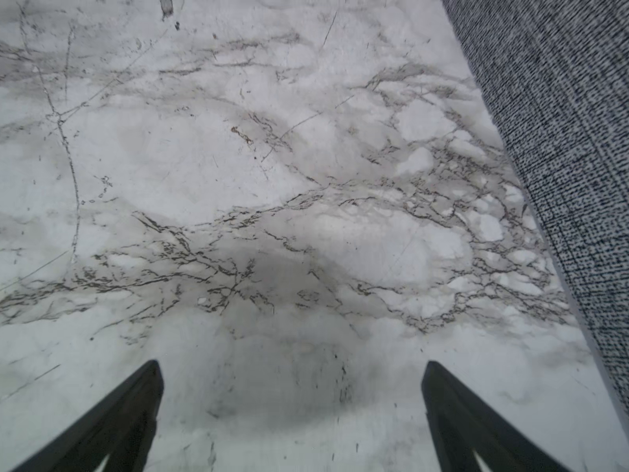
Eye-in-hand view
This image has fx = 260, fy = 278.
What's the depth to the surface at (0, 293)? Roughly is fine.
Approx. 0.12m
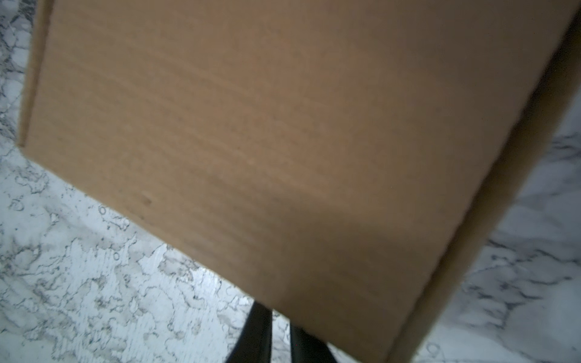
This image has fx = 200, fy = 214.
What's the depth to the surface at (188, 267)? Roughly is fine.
Approx. 0.13m
